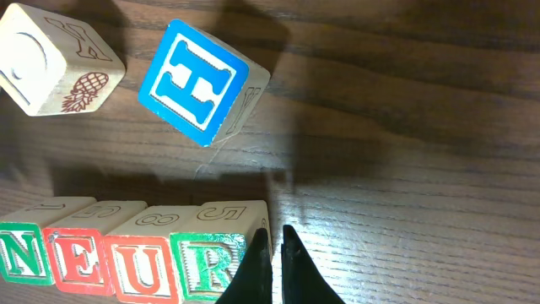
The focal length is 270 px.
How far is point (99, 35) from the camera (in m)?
0.123
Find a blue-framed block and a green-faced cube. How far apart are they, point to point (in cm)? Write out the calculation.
Blue-framed block: at (160, 88), depth ≈ 8.8 cm
Green-faced cube: at (211, 240), depth ≈ 9.5 cm
Difference in the image plane ≈ 5.4 cm
Depth difference = 9.5 - 8.8 = 0.7 cm
Total distance = √(difference in the image plane² + depth difference²) = √(5.4² + 0.7²) = 5.4 cm
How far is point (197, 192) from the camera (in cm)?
12.7
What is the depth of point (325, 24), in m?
0.102
